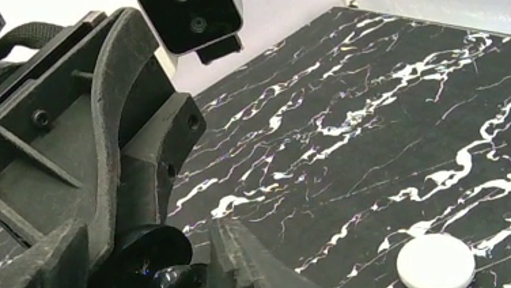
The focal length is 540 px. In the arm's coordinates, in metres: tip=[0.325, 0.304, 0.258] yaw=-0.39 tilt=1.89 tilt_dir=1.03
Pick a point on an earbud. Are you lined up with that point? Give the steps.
Earbud: at (177, 284)
Where the gripper would land if lowered vertically: (156, 242)
Gap right in the picture ~ 0.002 m
Gap up in the picture ~ -0.011 m
Picture right, in the arm's axes = (cos(yaw), sin(yaw)) = (cos(-0.39), sin(-0.39)) = (0.925, -0.380)
Picture up, in the arm's axes = (-sin(yaw), cos(yaw)) = (0.380, 0.925)
Move = gap right * picture right + gap up * picture up = 0.002 * (0.925, -0.380) + (-0.011) * (0.380, 0.925) = (-0.002, -0.011) m
Target = tip + move = (0.325, 0.304) + (-0.002, -0.011) = (0.323, 0.293) m
Distance to move = sqrt((-0.002)**2 + (-0.011)**2) = 0.011 m
Lined up (within 0.02 m)? 0.011 < 0.02, so yes
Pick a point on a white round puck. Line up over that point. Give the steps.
White round puck: at (434, 264)
Where the gripper would land if lowered vertically: (156, 242)
Gap right in the picture ~ 0.111 m
Gap up in the picture ~ 0.153 m, after correcting for the viewing angle (in raw pixels, the point is below the landing spot)
Picture right, in the arm's axes = (cos(yaw), sin(yaw)) = (cos(-0.39), sin(-0.39)) = (0.925, -0.380)
Picture up, in the arm's axes = (-sin(yaw), cos(yaw)) = (0.380, 0.925)
Move = gap right * picture right + gap up * picture up = 0.111 * (0.925, -0.380) + 0.153 * (0.380, 0.925) = (0.161, 0.099) m
Target = tip + move = (0.325, 0.304) + (0.161, 0.099) = (0.486, 0.403) m
Distance to move = sqrt(0.161**2 + 0.099**2) = 0.189 m
Already lined up (within 0.02 m)? 0.189 >= 0.02, so no
